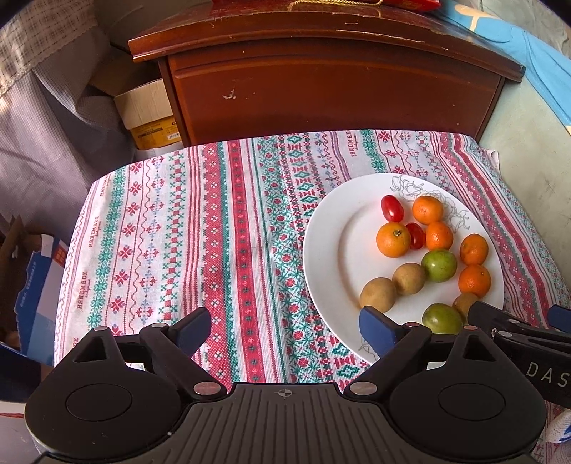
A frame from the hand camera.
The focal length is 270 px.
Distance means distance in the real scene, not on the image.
> The spot at pixel column 440, row 340 to the spot at pixel column 207, row 304, how far?
7.1 inches.
> Report the depth value at the spot at pixel column 180, row 440.
1.6 inches.
> Relative to the camera, is the spot at pixel column 62, row 312 farther off than the spot at pixel column 440, row 340?
Yep.
> How far into the scene is the spot at pixel column 418, row 46, counting from the camera?
7.9 inches.
